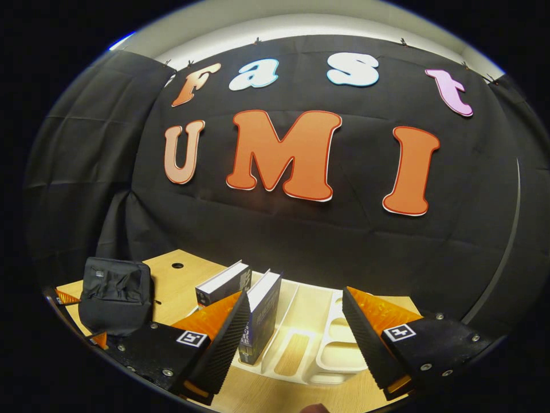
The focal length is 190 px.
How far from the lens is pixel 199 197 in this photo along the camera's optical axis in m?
0.70

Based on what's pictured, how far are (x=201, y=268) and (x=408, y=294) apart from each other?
835 millimetres

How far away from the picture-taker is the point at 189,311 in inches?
15.95

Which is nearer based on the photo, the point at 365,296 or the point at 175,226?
the point at 365,296

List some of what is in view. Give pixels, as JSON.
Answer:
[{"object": "schoolbag", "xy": [115, 295]}]

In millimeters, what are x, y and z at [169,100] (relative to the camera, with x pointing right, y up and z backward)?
(-597, 660, -732)

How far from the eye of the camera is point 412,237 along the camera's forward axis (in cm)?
45.3

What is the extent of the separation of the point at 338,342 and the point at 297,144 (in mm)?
564

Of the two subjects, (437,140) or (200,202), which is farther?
(200,202)

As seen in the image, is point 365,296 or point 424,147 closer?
point 365,296

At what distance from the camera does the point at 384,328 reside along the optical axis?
0.230ft

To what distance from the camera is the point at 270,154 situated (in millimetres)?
556

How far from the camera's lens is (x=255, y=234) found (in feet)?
2.12

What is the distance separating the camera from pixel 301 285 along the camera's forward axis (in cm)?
37.9

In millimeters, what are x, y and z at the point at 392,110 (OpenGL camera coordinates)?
(355, 342, -412)

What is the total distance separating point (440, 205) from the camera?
0.40 metres

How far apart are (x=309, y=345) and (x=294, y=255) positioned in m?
0.35

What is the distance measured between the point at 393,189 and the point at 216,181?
592mm
